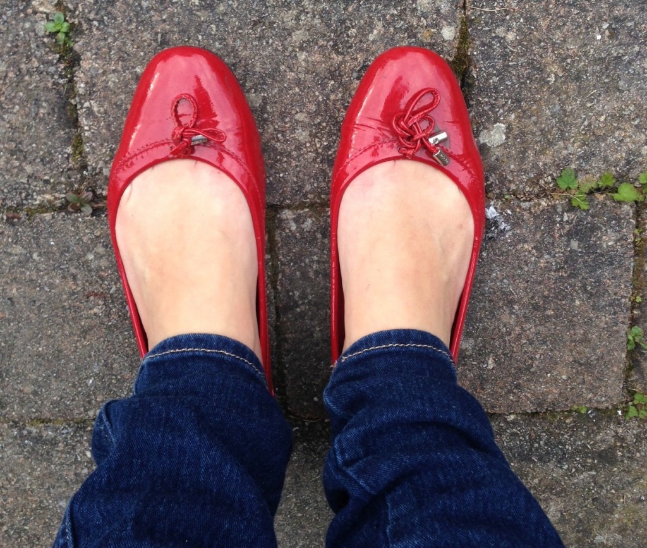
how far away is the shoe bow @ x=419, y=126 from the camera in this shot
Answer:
About 40.6 centimetres.
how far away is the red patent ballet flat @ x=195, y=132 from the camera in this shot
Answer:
About 40.6 centimetres.
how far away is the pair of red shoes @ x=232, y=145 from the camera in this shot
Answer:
About 41.1 centimetres.
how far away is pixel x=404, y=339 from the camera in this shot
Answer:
About 37.4 centimetres.
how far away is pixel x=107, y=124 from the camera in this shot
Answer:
About 42.4 centimetres.
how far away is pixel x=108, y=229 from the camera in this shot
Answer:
About 43.3 centimetres.
